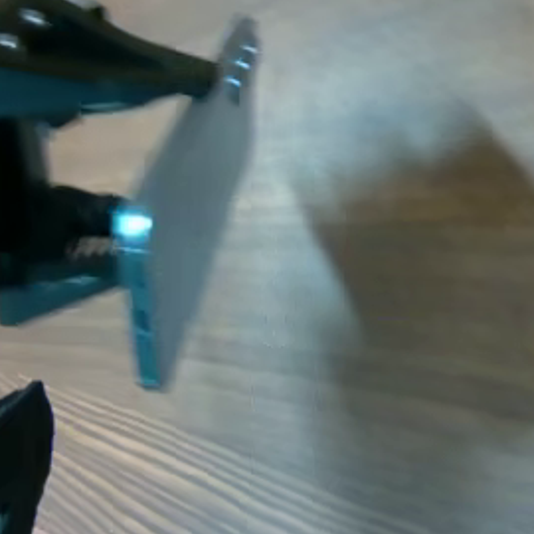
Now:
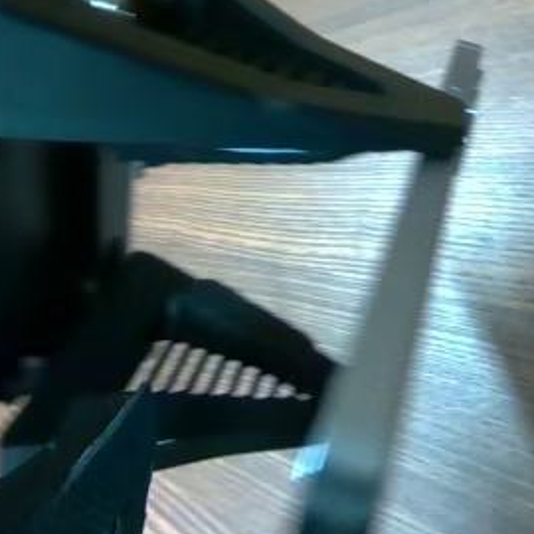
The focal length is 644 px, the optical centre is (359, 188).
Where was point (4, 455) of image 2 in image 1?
[15, 325]
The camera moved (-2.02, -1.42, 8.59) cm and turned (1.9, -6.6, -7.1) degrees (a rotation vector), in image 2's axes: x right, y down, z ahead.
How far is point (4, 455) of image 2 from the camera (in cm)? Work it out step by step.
In image 1: (15, 325)
Lens distortion: small
Corrected for the turn = (15, 325) rotated by (-1.9, 6.6, 7.1) degrees = (89, 302)
Disparity in y = 302 - 455 = -153 px
Pixels from centre = 302 - 188 = 114 px
Depth = (focal length · move down - pixels from centre · move ahead) / disparity = (644 · (-1.42) - 114 · 8.59) / (-153) = (-914.48 - 979.26) / (-153) = -1893.74 / (-153) = 12.4 cm
